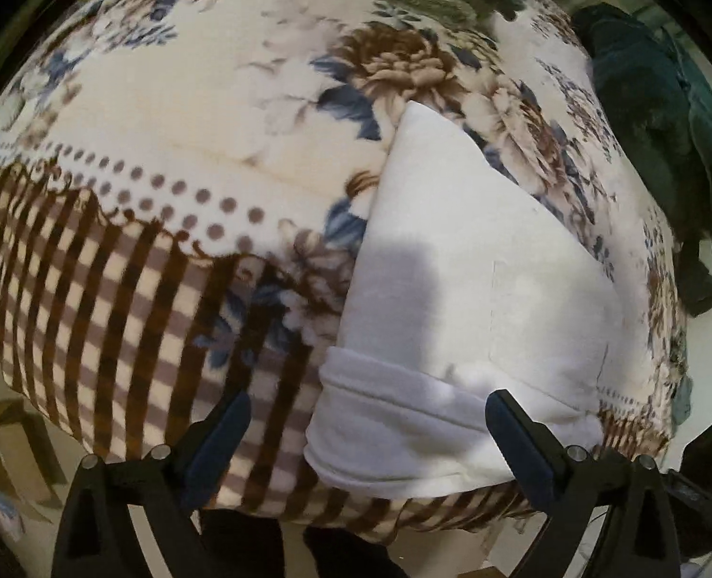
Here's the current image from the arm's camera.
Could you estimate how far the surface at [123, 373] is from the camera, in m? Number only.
0.135
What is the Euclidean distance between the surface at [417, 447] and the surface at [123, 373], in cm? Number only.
18.2
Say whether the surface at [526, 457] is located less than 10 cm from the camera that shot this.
Yes
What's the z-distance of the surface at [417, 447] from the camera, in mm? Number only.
132
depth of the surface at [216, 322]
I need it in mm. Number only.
159
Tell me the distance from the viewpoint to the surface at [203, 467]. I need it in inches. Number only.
2.5
